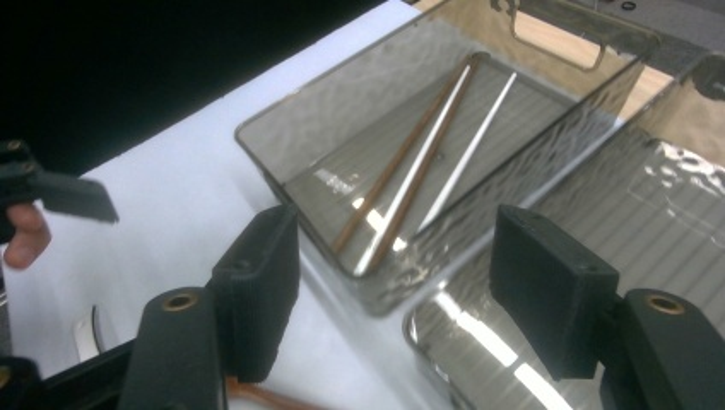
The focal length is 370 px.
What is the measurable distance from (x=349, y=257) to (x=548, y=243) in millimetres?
211

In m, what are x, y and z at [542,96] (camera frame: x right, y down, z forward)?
(0.164, -0.098, 0.335)

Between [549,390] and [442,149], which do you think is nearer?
[549,390]

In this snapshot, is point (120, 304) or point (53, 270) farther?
point (53, 270)

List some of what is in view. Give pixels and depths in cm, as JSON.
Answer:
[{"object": "chopsticks", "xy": [418, 163], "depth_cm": 31.1}]

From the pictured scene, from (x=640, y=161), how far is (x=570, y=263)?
0.909 feet

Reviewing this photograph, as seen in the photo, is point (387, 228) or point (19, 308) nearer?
point (387, 228)

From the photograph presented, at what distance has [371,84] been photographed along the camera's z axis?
324mm

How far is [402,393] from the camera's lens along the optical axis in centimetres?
22.5

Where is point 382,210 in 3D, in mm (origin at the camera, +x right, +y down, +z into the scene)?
(16, 5, 296)

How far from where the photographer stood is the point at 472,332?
0.23 meters

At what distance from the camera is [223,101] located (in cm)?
41.1

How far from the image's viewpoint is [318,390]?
0.23 meters

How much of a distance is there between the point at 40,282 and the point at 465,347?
0.35m

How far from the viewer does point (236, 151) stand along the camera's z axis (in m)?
0.36

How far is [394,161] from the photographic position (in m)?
0.32

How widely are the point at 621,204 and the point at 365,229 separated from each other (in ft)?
0.61

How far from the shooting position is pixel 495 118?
329 millimetres
